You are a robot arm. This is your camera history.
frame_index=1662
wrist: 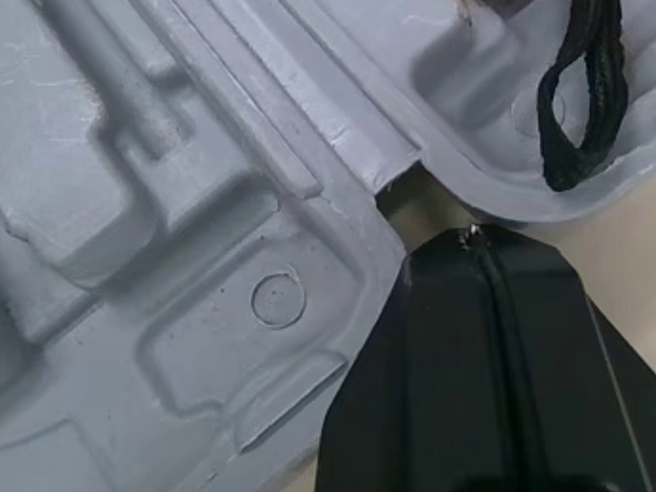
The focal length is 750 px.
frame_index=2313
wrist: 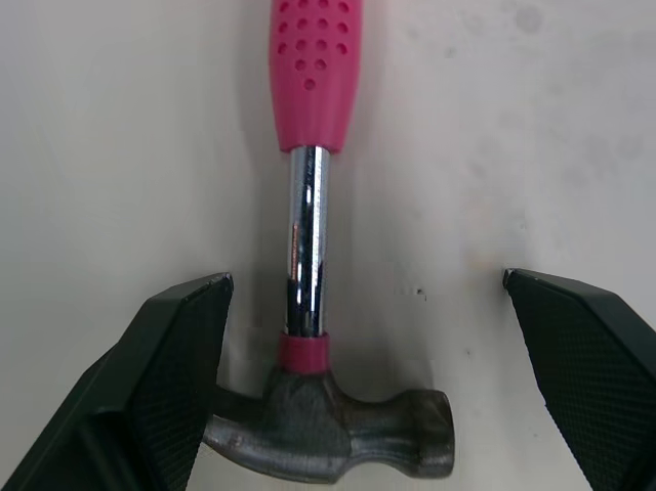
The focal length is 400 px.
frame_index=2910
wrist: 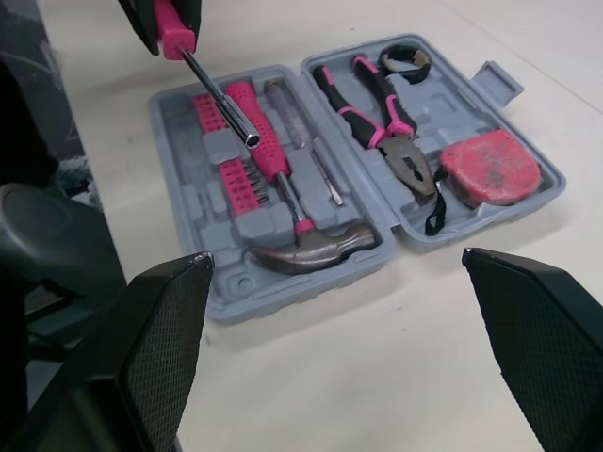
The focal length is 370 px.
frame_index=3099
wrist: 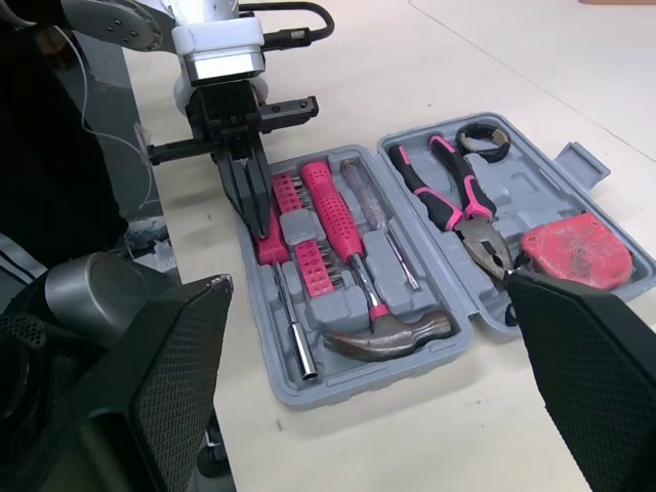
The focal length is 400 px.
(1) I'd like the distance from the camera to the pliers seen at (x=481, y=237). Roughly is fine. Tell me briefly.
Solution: It's about 0.28 meters away.
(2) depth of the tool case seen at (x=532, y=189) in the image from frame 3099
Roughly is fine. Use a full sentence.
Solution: The camera is 0.31 meters from the tool case seen at (x=532, y=189) in the image from frame 3099.
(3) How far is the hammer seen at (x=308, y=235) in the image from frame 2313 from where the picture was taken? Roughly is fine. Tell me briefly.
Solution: Around 0.09 meters.
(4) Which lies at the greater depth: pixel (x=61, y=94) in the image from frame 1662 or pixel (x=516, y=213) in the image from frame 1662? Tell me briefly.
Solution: Looks like pixel (x=61, y=94) in the image from frame 1662.
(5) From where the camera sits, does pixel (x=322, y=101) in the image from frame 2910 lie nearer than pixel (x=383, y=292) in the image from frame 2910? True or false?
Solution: False.
